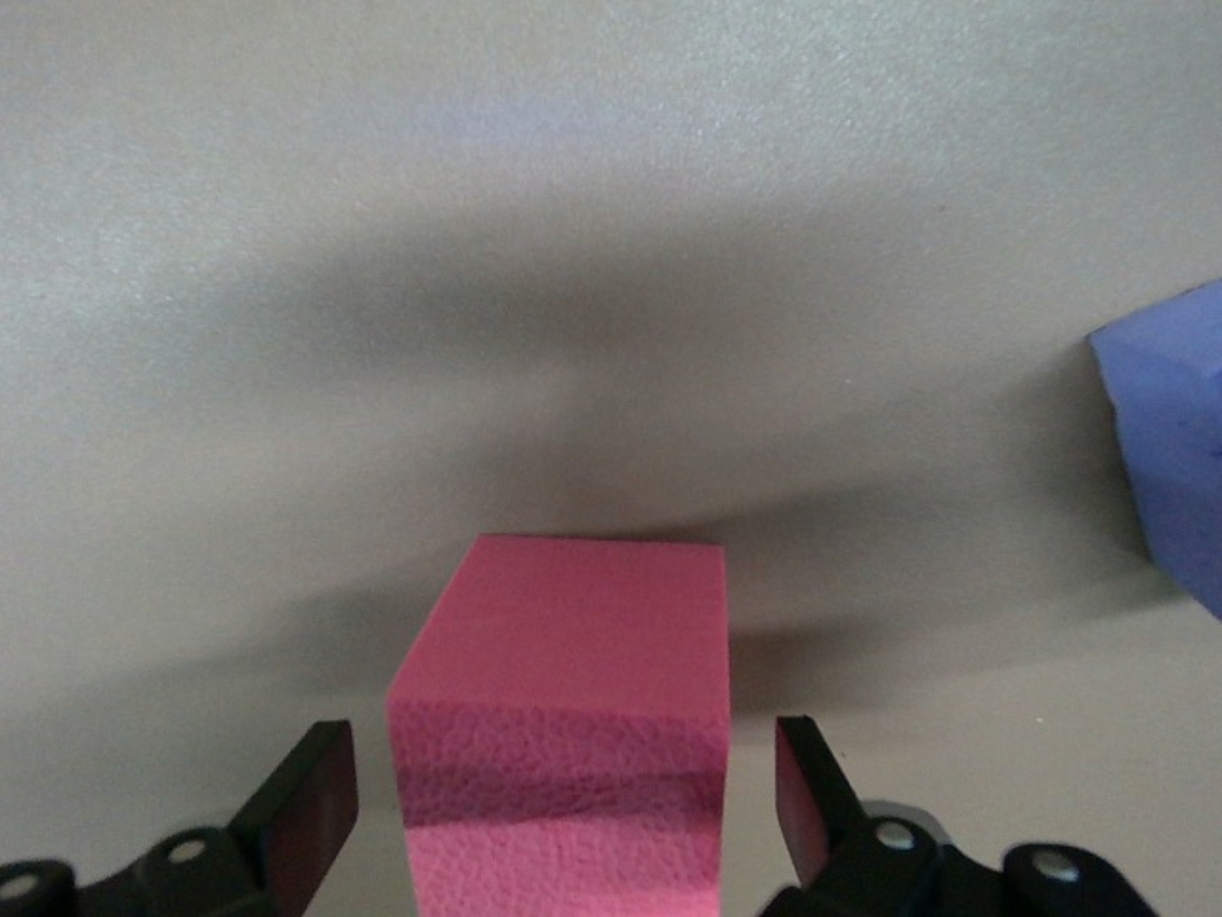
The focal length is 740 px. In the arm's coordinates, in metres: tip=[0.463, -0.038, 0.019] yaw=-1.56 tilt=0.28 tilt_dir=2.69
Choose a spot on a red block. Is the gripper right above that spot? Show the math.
Red block: pixel (569, 734)
Where the gripper would land: (566, 730)
Offset right in the image: about 0.007 m
Offset up in the image: about 0.030 m
Image right, in the arm's axes = (cos(yaw), sin(yaw)) = (cos(-1.56), sin(-1.56)) = (0.011, -1.000)
Image up, in the arm's axes = (-sin(yaw), cos(yaw)) = (1.000, 0.011)
Move = offset right * image right + offset up * image up = 0.007 * (0.011, -1.000) + 0.030 * (1.000, 0.011) = (0.030, -0.007) m
Goal = tip + move = (0.463, -0.038) + (0.030, -0.007) = (0.493, -0.045) m
Distance to move = sqrt(0.030^2 + (-0.007)^2) = 0.031 m
Lined up (within 0.02 m)? 0.031 >= 0.02, so no
